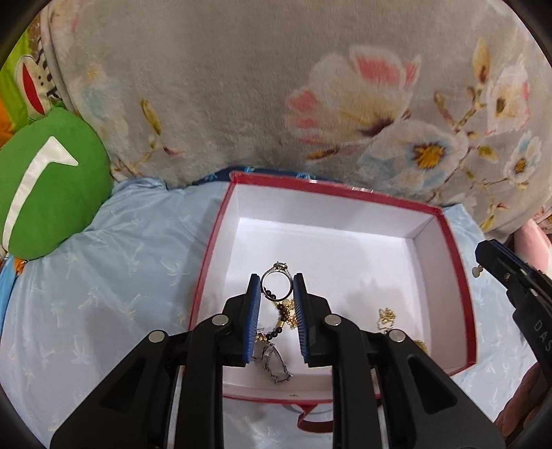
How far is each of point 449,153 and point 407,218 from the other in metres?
0.160

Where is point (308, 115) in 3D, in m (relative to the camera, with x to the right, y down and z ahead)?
(0.046, -0.155, 0.272)

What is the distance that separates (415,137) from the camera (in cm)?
27.4

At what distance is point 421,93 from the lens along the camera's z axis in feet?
0.677

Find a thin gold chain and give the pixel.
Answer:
(386, 316)

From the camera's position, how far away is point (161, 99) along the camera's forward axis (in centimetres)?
24.8

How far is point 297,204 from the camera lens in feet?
0.975

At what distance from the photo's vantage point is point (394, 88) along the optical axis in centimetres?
21.1

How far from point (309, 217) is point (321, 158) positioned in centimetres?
10.8

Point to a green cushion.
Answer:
[52, 180]

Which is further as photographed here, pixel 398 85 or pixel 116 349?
pixel 398 85

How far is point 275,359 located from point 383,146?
1.149 ft

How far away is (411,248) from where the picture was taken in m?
0.325

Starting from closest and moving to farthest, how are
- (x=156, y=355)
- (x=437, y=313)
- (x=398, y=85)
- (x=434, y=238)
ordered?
(x=156, y=355), (x=398, y=85), (x=437, y=313), (x=434, y=238)

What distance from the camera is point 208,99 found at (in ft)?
0.842

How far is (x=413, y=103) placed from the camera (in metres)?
0.226

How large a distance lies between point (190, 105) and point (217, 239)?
0.207 metres

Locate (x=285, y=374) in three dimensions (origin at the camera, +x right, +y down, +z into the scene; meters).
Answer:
(0.011, 0.173, 0.200)

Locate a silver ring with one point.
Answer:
[275,284]

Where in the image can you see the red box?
[464, 294]

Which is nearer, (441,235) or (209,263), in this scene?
(209,263)

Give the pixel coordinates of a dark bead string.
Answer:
(278, 328)
